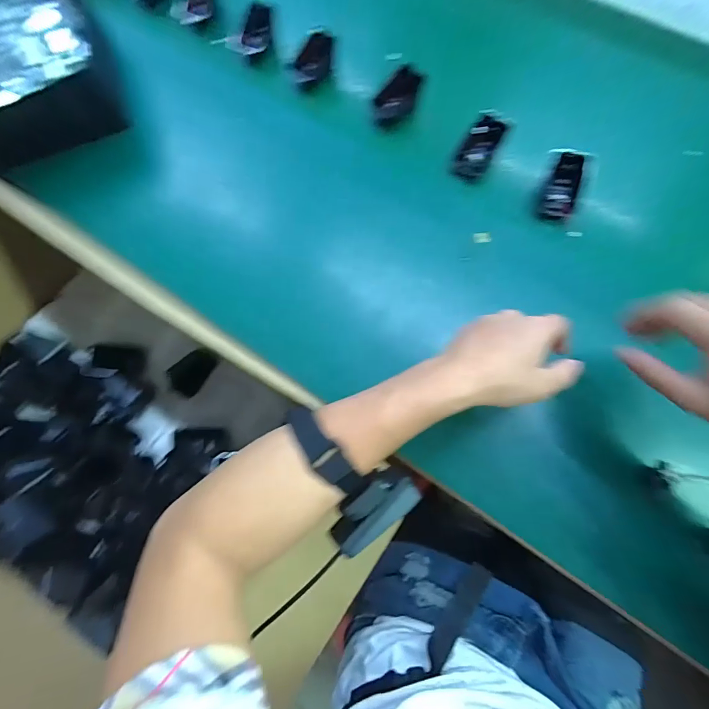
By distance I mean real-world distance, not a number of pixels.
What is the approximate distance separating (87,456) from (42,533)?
0.302 feet

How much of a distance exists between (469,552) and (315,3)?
0.81 metres

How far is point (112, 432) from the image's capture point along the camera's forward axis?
505 millimetres

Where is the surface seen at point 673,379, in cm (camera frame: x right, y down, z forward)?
(24.2, 1.9, 29.1)

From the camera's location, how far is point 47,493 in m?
0.46

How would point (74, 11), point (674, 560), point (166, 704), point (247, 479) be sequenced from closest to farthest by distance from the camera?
point (166, 704)
point (247, 479)
point (674, 560)
point (74, 11)

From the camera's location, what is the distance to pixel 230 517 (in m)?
0.25

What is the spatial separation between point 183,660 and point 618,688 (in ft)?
1.41

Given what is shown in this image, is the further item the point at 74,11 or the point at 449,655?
the point at 74,11

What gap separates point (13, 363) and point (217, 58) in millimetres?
526

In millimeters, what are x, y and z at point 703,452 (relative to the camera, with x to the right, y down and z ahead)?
(377, 106, 414)

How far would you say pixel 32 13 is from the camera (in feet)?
1.59

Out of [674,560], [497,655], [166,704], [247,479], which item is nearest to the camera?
[166,704]

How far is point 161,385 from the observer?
0.56m

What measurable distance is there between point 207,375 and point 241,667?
401mm

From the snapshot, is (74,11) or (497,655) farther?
(74,11)

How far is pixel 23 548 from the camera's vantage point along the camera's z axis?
0.43 metres

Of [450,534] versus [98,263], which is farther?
[450,534]

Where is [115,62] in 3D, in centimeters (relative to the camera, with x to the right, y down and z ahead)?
(-31.8, -38.9, 51.1)

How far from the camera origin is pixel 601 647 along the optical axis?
0.39 m

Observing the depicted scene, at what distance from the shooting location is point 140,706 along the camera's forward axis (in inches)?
7.17

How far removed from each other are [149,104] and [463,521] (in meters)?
0.69

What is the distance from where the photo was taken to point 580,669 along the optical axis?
383 millimetres
